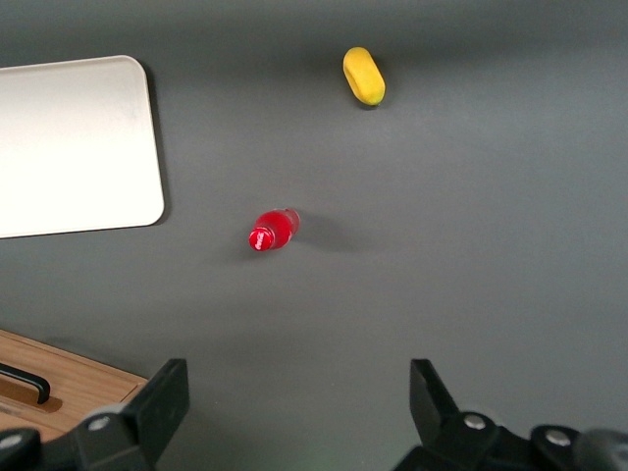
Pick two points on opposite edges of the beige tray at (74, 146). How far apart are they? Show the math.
Actual size ≈ 27.2 cm
Opposite edges: (69, 61), (83, 231)
Size in pixels = √((83 - 69)² + (231 - 61)²) = 171 px
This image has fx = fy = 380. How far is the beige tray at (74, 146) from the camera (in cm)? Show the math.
Distance from the camera = focal length × actual size / size in pixels = 380 × 27.2 / 171 = 60.4 cm
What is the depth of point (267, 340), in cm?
65.4
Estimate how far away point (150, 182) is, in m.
0.62
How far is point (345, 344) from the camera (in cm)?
65.0
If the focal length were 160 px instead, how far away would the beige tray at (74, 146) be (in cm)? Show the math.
Distance from the camera = focal length × actual size / size in pixels = 160 × 27.2 / 171 = 25.5 cm
